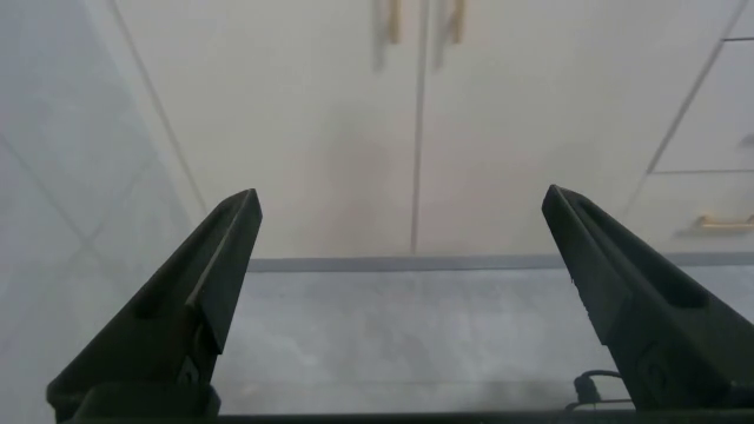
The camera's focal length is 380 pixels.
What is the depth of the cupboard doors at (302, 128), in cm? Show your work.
Physical size ≈ 38.7 cm
Edges: (172, 128), (412, 128)
Size in pixels = 412 - 172 = 240 px
Depth = focal length · physical size / size in pixels = 380 · 38.7 / 240 = 61.3 cm
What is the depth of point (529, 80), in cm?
55.6
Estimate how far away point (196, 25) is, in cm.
50.6
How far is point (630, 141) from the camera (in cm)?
62.7
